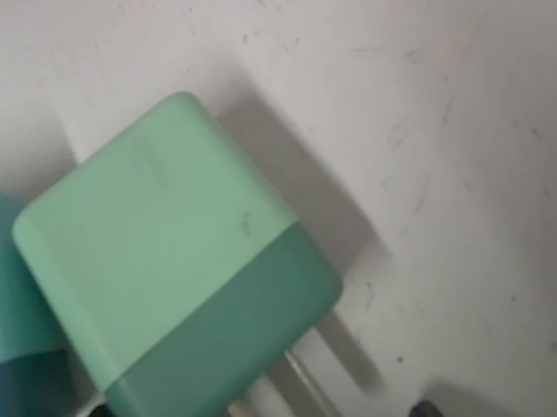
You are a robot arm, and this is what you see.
Viewed in portrait after a clockwise quarter-turn, does the cube at x=182, y=270 lie toward the bottom or top?
[1] top [2] bottom
1
Which side should I shove the cube at x=182, y=270 from, right or left, so it slides out of the frame across the closer side edge?
[1] right [2] left
1
